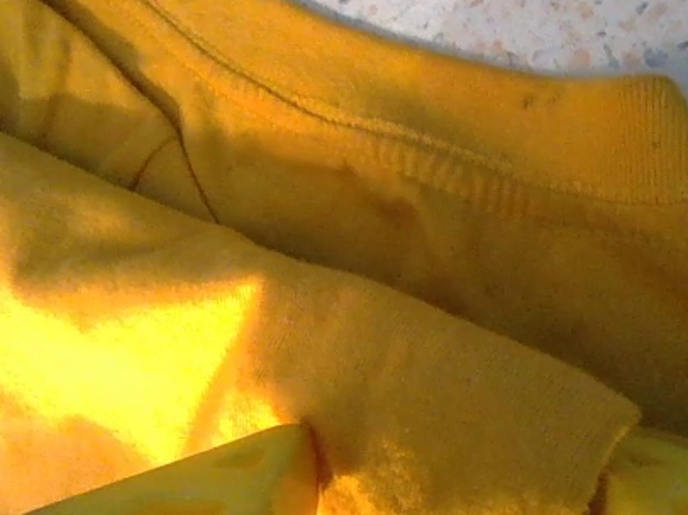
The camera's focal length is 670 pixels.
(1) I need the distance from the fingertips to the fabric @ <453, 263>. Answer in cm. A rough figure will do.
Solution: Roughly 4 cm.
